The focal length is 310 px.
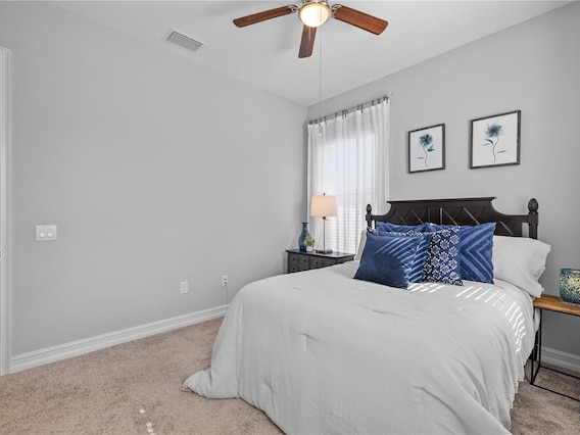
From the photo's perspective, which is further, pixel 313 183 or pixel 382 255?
pixel 313 183

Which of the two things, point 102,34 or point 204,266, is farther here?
point 204,266

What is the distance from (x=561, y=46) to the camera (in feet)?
7.90

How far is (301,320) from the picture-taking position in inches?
64.7

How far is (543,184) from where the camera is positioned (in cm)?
249

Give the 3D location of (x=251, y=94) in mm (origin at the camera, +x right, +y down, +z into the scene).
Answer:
(-473, -1526, 3876)

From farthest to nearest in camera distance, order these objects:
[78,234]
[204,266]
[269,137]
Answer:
[269,137]
[204,266]
[78,234]

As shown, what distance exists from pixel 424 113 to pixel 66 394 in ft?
12.5

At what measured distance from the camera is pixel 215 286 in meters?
3.55

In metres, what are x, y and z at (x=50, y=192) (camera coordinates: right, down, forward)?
(-1.91, -0.20, 2.51)

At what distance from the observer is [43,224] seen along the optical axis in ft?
8.12

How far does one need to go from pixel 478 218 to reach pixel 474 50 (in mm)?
1559

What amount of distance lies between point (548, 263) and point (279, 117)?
3.28 m

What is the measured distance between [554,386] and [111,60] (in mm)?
4337

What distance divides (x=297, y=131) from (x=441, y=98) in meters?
1.93

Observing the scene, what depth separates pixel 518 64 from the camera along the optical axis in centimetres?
263

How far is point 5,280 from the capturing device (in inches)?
90.4

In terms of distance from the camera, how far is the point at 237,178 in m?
3.74

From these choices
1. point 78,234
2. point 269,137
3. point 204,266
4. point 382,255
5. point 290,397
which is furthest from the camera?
point 269,137

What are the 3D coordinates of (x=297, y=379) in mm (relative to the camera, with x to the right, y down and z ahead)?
(39, 816, 1575)

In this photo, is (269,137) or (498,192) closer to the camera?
(498,192)

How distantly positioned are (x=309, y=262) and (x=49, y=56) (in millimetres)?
3091

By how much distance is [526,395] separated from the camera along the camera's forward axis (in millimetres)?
2023
